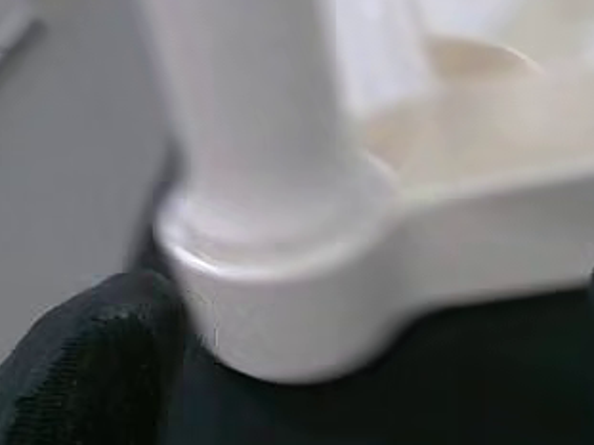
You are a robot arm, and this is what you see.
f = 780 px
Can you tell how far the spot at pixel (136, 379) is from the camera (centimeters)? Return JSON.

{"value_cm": 8.5}

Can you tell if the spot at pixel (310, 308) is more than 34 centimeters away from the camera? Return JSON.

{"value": false}

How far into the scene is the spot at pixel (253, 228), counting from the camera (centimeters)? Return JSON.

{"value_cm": 17.4}

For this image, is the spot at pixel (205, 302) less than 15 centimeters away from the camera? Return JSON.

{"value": false}

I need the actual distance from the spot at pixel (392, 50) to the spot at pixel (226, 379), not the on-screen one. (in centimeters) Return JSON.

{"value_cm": 10.6}

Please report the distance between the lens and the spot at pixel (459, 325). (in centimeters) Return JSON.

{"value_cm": 20.0}

